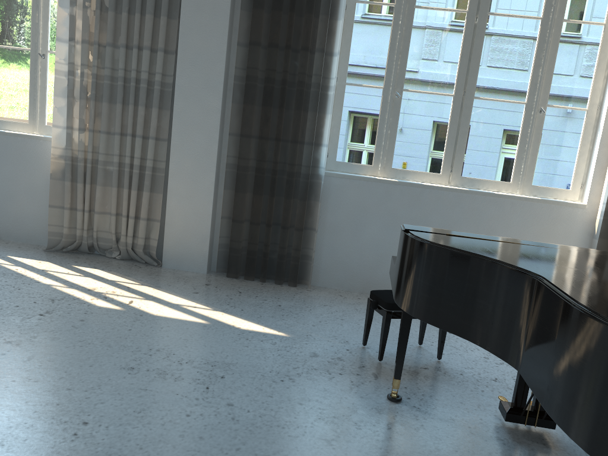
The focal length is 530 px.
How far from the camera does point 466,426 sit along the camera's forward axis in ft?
7.49

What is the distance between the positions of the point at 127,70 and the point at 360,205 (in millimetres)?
2102

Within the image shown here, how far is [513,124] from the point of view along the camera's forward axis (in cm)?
397

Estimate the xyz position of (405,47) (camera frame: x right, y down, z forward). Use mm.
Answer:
(768, -1410, 3973)

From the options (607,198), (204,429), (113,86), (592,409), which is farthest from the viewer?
(113,86)

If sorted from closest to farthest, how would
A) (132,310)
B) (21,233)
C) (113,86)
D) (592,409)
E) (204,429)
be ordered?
(592,409) → (204,429) → (132,310) → (113,86) → (21,233)

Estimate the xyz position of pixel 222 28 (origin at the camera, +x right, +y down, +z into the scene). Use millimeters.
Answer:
(-605, -1525, 3899)

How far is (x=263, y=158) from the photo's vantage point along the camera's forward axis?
4.00m

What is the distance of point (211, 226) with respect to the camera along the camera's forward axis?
13.7 feet

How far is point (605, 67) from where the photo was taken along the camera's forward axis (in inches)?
152

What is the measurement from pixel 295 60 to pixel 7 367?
281cm

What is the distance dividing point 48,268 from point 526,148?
366 cm

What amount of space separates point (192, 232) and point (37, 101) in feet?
5.68

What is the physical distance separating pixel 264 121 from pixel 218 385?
2199 millimetres

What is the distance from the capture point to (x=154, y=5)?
3965 millimetres

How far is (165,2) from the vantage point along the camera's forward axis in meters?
3.94

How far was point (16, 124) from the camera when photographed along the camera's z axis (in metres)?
4.44

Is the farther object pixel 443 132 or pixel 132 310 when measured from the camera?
pixel 443 132

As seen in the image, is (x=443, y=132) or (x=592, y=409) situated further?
(x=443, y=132)

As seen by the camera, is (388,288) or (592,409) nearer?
(592,409)

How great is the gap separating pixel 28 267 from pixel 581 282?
3.63 m

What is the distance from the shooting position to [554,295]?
1.39m

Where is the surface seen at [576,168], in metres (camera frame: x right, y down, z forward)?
(2.05, -0.49, 3.96)
